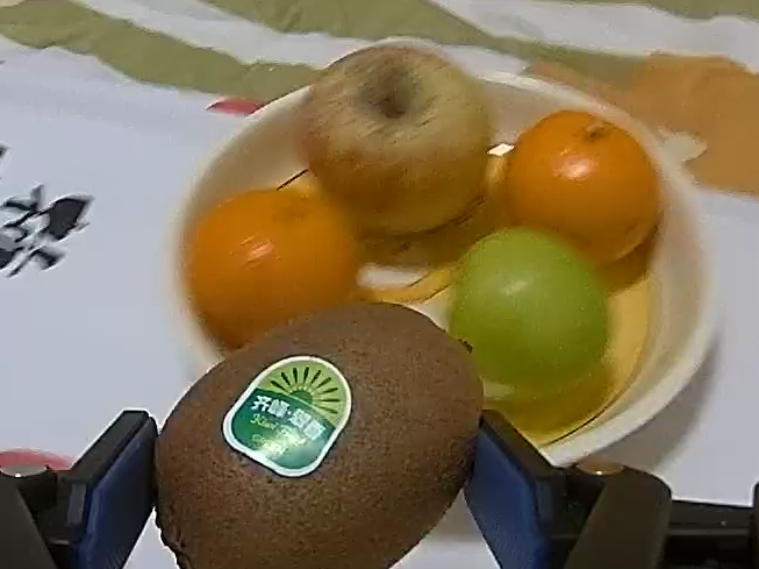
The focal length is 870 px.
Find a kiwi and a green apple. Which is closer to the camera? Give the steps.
Kiwi: at (262, 538), depth ≈ 11.8 cm
Green apple: at (525, 301), depth ≈ 25.4 cm
Depths: 11.8 < 25.4
Answer: kiwi
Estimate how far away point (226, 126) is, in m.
0.416
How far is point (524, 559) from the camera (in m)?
0.099
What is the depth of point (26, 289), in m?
0.343
